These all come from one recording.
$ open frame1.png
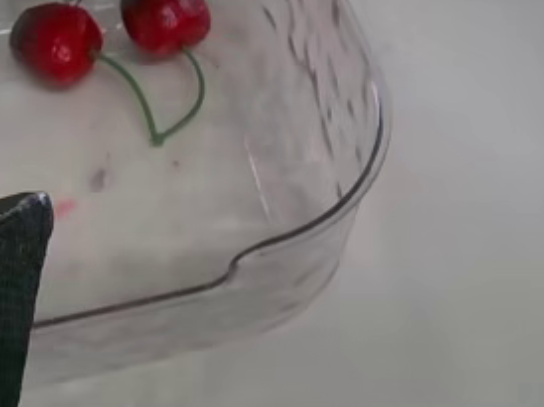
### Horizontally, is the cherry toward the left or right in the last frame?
left

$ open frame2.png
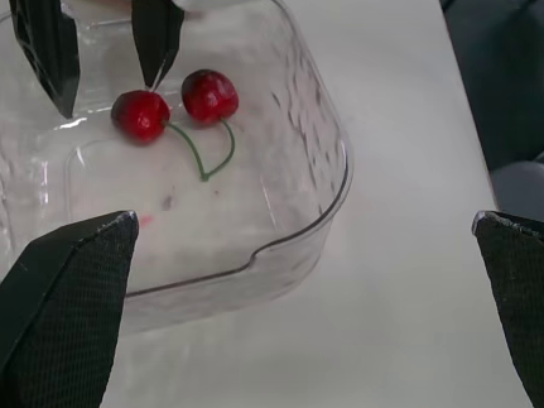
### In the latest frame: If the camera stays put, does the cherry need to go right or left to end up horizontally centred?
right

